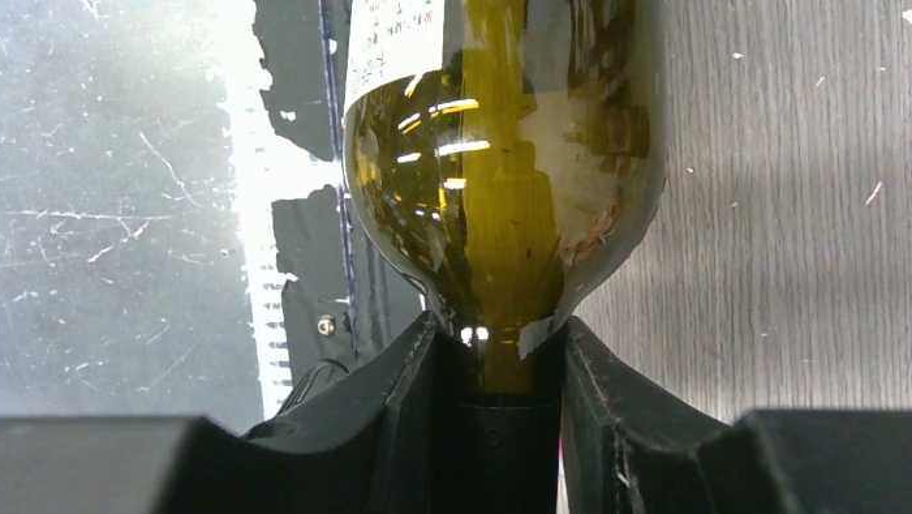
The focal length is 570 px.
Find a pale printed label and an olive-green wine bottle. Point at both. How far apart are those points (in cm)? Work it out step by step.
Pale printed label: pixel (395, 48), depth ~ 10.6 cm
Olive-green wine bottle: pixel (502, 120), depth ~ 10.1 cm
Gap in the image plane ~ 2.5 cm
Depth gap = 10.6 - 10.1 = 0.5 cm
Total distance = sqrt(gap in the image plane**2 + depth gap**2) = sqrt(2.5**2 + 0.5**2) = 2.5 cm
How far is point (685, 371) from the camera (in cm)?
25.1
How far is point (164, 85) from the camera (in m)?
0.322
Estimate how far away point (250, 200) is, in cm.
31.2
